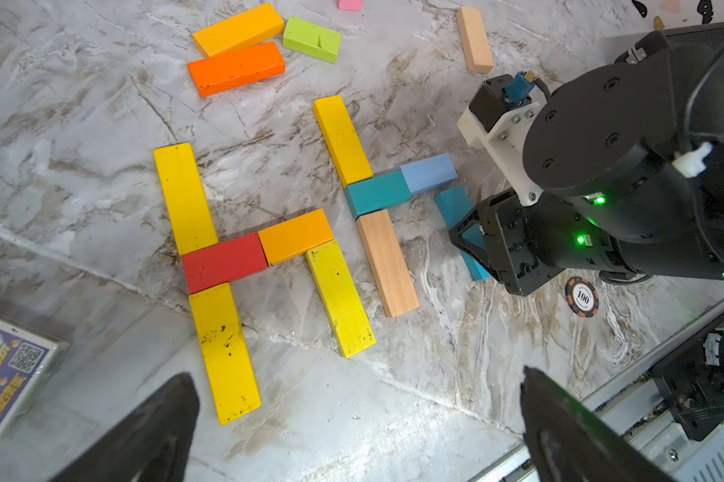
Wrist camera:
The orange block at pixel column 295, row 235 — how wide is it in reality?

Width-wise, the orange block at pixel column 295, row 235 comes in at 3.0 centimeters.

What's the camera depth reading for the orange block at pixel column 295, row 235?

The z-distance from the camera to the orange block at pixel column 295, row 235 is 28.3 centimeters.

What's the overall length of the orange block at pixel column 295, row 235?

At its longest, the orange block at pixel column 295, row 235 measures roughly 5.9 centimeters.

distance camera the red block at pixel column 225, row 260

The red block at pixel column 225, row 260 appears at a camera distance of 26.3 centimeters.

